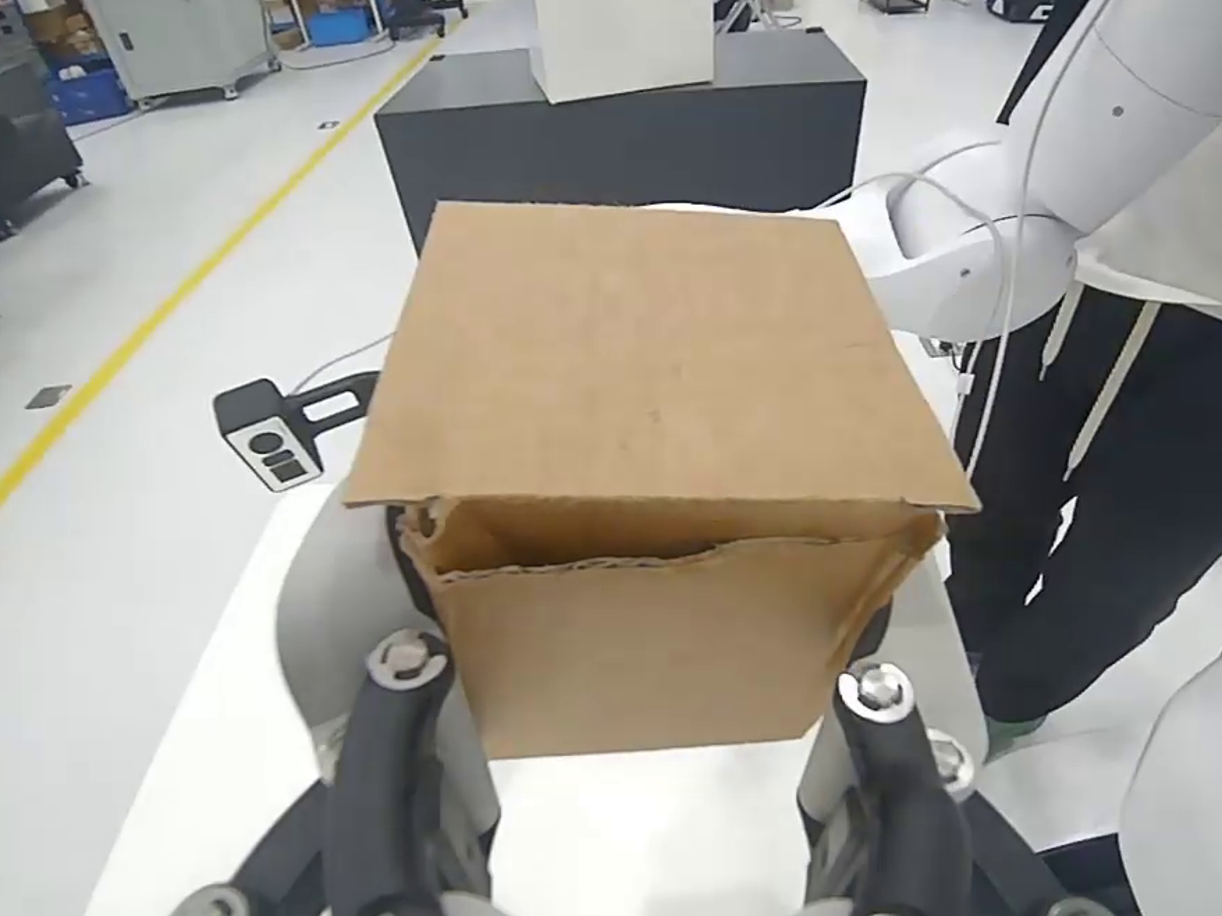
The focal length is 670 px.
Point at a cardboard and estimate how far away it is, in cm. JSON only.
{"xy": [664, 453], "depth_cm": 9.7}
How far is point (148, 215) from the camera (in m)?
3.212
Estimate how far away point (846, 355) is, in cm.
11.4
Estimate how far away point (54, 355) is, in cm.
231.7
